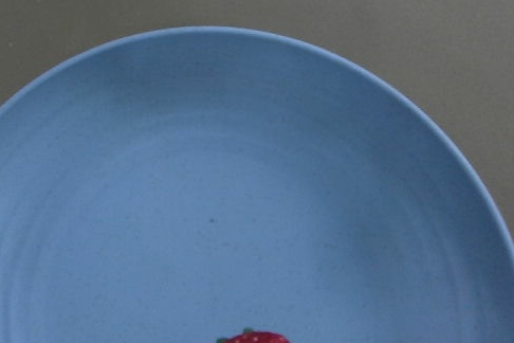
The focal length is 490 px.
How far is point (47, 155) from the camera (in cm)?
20.5
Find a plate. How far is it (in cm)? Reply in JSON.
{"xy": [193, 184], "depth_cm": 20.9}
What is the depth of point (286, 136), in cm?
20.6
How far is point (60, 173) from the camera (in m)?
0.208
